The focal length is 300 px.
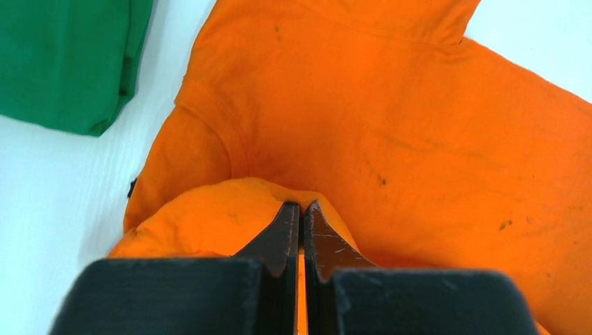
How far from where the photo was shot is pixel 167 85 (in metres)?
0.237

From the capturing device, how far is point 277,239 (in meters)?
0.094

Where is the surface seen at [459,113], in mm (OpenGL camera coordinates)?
(149, 51, -281)

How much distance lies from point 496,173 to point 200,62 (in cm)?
29.5

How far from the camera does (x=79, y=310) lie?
0.101 feet

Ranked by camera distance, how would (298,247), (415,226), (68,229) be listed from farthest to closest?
(415,226)
(68,229)
(298,247)

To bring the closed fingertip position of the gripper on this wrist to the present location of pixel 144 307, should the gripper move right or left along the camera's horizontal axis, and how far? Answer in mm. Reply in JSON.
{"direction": "left", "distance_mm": 16}

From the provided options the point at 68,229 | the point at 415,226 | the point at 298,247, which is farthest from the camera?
the point at 415,226

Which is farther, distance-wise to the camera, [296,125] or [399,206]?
[399,206]

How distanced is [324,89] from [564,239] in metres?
0.318

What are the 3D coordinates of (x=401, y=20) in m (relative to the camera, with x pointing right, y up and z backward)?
(0.085, 0.125, -0.255)

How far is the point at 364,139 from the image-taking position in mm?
270

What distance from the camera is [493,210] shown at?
0.308 m

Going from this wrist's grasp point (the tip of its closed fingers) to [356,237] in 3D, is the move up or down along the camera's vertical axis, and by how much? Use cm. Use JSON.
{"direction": "down", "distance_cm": 4.8}

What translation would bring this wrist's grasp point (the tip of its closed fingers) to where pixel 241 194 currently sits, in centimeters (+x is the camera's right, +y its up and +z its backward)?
(-3.8, 0.2, -4.3)

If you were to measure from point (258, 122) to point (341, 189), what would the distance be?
9.5 centimetres

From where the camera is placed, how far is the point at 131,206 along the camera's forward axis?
0.240 metres

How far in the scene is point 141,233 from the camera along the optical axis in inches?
8.42

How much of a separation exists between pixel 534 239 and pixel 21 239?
0.486 metres

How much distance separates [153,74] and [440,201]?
280mm

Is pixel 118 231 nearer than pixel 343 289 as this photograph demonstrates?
No

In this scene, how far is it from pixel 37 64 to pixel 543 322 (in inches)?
21.20

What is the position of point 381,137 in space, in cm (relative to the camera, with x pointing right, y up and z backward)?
(7.3, 2.7, -27.3)

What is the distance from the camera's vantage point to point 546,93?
0.292 metres

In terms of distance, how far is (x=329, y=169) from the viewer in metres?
0.270

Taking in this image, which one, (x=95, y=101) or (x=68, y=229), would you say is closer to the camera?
(x=95, y=101)

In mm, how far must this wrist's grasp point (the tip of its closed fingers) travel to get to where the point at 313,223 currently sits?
42
